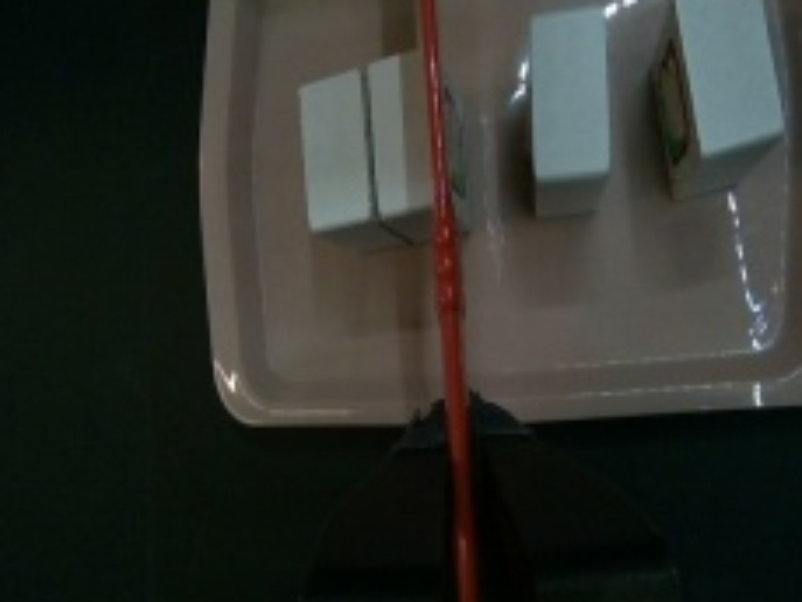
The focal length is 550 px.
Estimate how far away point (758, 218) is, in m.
0.18
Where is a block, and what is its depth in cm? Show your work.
Pixel: (716, 82)
Edges: (657, 91), (775, 72)
Apparent size = √((775 − 657)² + (91 − 72)²) = 120 px
Actual size ≈ 3.5 cm
Depth = focal length × actual size / apparent size = 550 × 3.5 / 120 = 16.0 cm
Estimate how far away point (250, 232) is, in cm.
21.8
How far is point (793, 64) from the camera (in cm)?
18.1
